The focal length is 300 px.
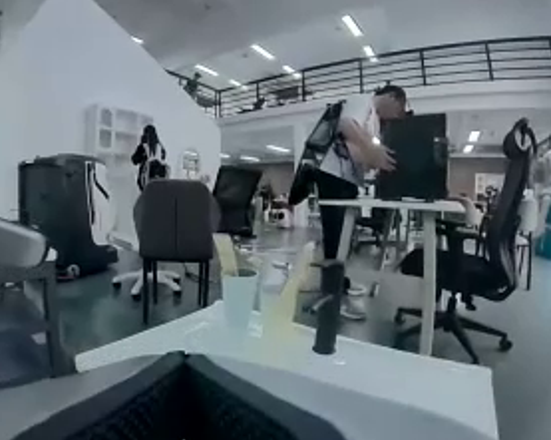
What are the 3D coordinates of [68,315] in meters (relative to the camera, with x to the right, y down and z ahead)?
(-1.238, 0.621, 1.504)

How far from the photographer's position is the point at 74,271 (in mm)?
2010

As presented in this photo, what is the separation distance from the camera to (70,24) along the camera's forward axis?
8.537ft

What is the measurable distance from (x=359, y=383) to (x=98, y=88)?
13.161ft

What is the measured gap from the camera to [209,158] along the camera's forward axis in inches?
206.52

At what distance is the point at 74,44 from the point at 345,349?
13.178 ft

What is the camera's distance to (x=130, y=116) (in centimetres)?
355.0

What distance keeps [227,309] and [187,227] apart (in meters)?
0.83

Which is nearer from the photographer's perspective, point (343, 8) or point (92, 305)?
point (92, 305)

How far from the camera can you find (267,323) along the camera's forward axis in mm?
616

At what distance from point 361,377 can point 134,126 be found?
4036mm

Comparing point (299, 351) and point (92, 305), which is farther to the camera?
point (92, 305)

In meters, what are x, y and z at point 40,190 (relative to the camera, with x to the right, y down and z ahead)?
(-1.791, -0.227, 1.830)

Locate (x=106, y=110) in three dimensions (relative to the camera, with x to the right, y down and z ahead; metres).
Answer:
(-2.064, -1.404, 3.192)

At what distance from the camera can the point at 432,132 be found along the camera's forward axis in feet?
4.89

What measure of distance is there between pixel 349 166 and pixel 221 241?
1.53m

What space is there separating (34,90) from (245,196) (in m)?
2.46

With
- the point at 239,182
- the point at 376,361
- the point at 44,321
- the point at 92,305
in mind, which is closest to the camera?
the point at 376,361

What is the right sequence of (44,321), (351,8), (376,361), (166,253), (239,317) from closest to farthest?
1. (376,361)
2. (239,317)
3. (44,321)
4. (166,253)
5. (351,8)

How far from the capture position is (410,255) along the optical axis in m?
1.73

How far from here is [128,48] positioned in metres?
3.52

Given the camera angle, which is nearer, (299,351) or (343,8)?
(299,351)

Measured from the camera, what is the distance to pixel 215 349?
21.31 inches
